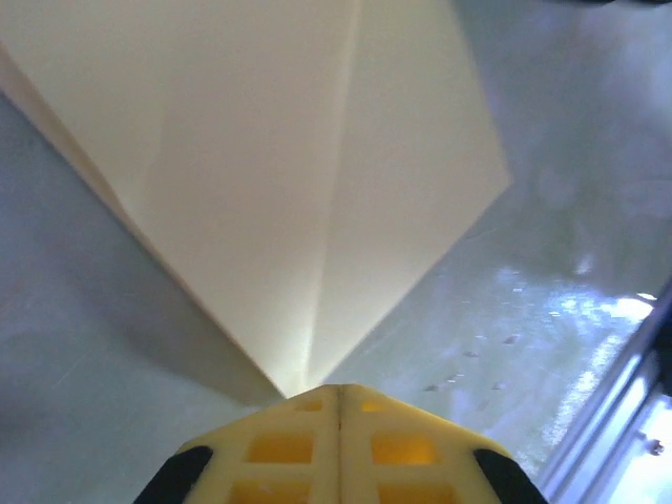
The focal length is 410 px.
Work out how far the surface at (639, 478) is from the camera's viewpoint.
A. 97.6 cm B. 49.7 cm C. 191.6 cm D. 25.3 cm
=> D
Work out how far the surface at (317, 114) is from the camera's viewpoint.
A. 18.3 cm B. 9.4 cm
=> B
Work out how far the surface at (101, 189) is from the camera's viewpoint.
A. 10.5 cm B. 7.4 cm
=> B
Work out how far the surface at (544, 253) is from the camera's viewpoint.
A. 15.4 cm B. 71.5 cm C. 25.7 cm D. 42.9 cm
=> A
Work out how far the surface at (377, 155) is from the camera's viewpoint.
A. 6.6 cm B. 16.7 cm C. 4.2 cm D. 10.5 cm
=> D
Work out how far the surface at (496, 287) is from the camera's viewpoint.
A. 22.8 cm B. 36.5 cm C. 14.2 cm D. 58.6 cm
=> C
